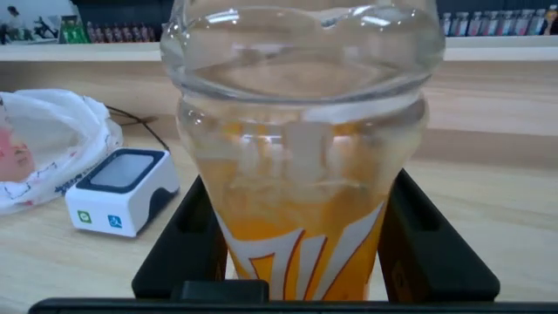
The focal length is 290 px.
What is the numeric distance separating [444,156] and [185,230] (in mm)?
523

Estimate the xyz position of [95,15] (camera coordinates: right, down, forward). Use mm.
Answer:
(-1380, -1072, 2160)

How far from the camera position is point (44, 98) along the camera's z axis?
1.882 ft

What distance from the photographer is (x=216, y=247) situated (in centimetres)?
8.2

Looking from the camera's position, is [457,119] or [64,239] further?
[457,119]

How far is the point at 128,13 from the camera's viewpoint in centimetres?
216.0

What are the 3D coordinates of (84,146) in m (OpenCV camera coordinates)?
(-0.332, -0.018, 0.491)

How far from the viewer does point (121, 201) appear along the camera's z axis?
0.34m

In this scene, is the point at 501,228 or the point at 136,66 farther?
the point at 136,66

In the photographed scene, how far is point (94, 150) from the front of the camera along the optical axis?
0.50m

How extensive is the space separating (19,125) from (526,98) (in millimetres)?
941

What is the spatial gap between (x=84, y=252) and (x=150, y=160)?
0.446ft

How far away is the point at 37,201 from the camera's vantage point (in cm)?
42.8

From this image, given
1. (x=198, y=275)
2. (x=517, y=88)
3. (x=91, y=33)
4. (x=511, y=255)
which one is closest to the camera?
(x=198, y=275)

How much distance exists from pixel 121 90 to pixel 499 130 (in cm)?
88.0

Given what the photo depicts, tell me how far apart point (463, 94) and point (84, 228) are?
66.3 centimetres

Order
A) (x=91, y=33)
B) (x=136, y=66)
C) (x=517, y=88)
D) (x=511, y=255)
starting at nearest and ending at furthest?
(x=511, y=255), (x=517, y=88), (x=136, y=66), (x=91, y=33)

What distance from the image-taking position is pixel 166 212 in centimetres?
40.3

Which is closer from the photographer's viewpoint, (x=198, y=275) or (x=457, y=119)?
(x=198, y=275)

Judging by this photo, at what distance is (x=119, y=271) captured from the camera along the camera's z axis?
0.32 meters

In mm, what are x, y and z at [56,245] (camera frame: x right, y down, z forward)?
(-281, 113, 362)

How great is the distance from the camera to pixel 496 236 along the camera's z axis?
344mm

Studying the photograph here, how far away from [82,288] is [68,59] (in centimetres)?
54.5
